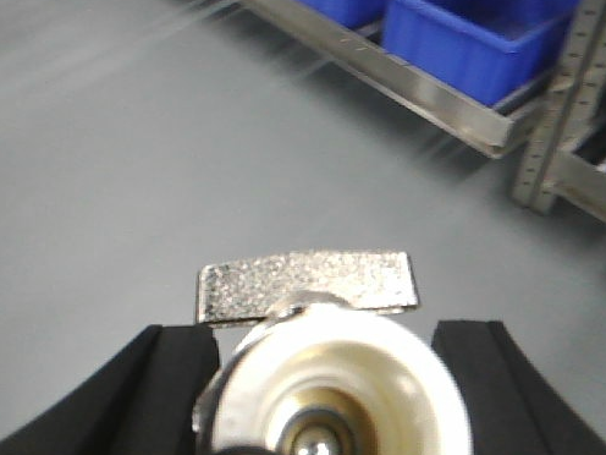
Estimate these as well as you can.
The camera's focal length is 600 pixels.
Query: I need to know which is nearer the camera, the spot at (361, 51) or the spot at (40, 99).
Result: spot at (361, 51)
Query: How far is the spot at (171, 316) from where the picture was taken in m?
Result: 1.37
Query: Depth order question: does the spot at (320, 37) come after the spot at (447, 27) going away from the camera?
Result: yes
Query: The spot at (584, 223) or the spot at (76, 412), which one's closer?
Result: spot at (76, 412)
Query: How far from the spot at (584, 223) is the spot at (447, 27) in m?
Result: 0.63
